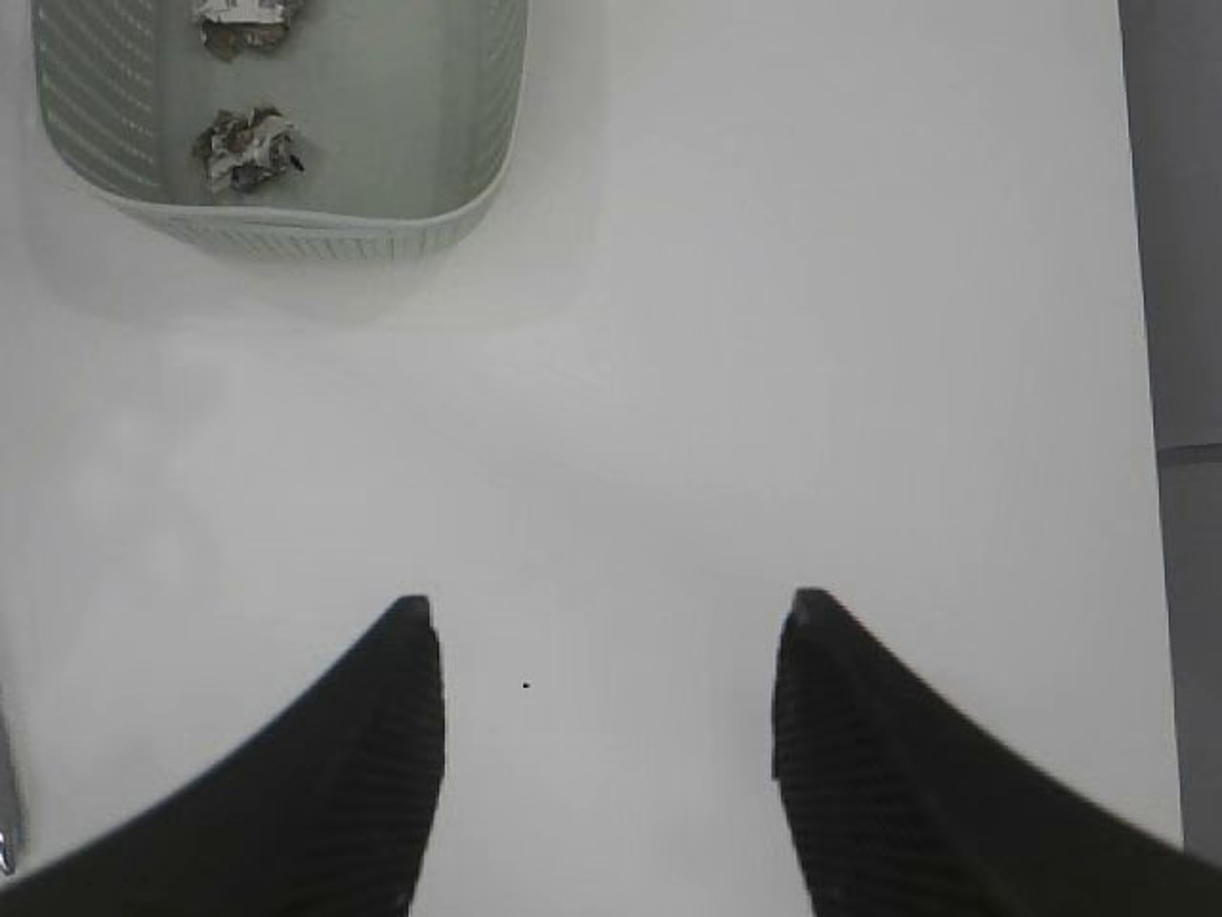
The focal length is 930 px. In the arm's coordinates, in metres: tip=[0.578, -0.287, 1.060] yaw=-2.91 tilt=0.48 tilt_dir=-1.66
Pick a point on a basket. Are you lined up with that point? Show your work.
Basket: at (396, 90)
Spot straight below the gripper: (486, 500)
Error right in the picture ≈ -0.038 m
Error up in the picture ≈ 0.175 m
Picture right, in the arm's axes = (cos(yaw), sin(yaw)) = (cos(-2.91), sin(-2.91)) = (-0.973, -0.230)
Picture up, in the arm's axes = (-sin(yaw), cos(yaw)) = (0.230, -0.973)
Move = error right * picture right + error up * picture up = -0.038 * (-0.973, -0.230) + 0.175 * (0.230, -0.973) = (0.077, -0.162) m
Goal = tip + move = (0.578, -0.287) + (0.077, -0.162) = (0.655, -0.449) m
Length of the move = sqrt(0.077^2 + (-0.162)^2) = 0.179 m
Lined up (within 0.02 m)? 0.179 >= 0.02, so no
